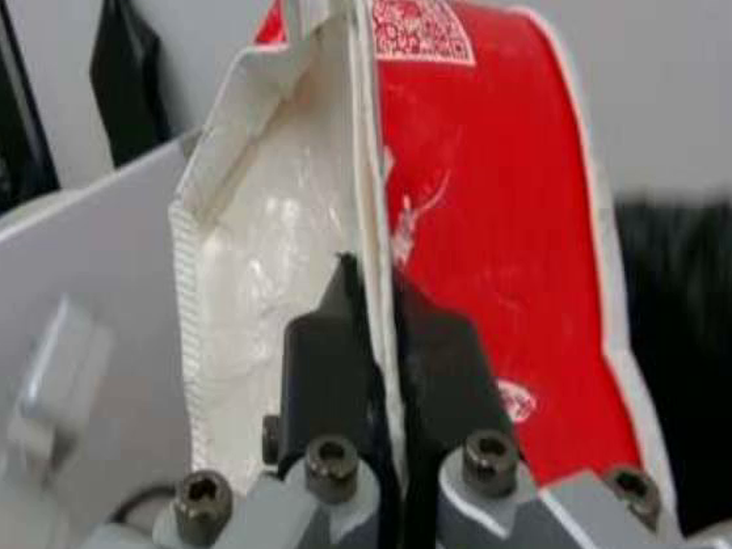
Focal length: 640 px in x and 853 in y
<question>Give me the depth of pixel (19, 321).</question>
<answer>71.7 cm</answer>
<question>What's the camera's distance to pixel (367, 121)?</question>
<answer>12.0 cm</answer>
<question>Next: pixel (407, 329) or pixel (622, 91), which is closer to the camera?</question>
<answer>pixel (407, 329)</answer>
